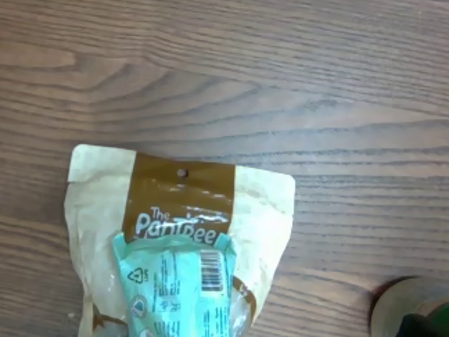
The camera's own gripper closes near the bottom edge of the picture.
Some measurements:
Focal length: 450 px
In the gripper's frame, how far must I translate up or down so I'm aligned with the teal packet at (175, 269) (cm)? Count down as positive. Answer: 9.5
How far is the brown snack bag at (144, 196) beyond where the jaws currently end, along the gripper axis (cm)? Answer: 18.6
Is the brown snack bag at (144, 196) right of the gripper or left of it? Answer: left
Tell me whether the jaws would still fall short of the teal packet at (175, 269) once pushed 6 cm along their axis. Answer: yes
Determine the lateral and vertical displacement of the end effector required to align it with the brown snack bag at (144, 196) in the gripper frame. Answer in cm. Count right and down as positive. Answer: (-1.7, 6.8)
